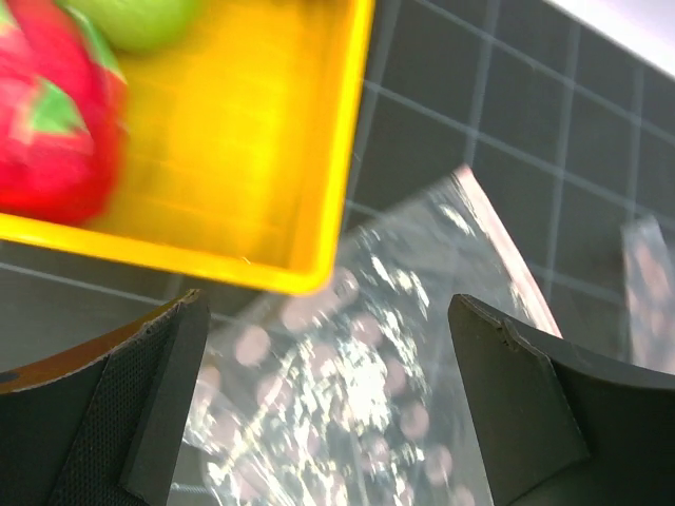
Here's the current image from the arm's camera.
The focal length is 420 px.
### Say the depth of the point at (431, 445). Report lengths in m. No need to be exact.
0.32 m

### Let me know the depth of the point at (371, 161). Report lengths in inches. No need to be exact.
13 in

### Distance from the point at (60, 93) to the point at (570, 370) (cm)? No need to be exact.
22 cm

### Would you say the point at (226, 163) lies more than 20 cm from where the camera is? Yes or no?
yes

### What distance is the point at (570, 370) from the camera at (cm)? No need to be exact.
8 cm

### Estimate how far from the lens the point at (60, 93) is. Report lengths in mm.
180 mm

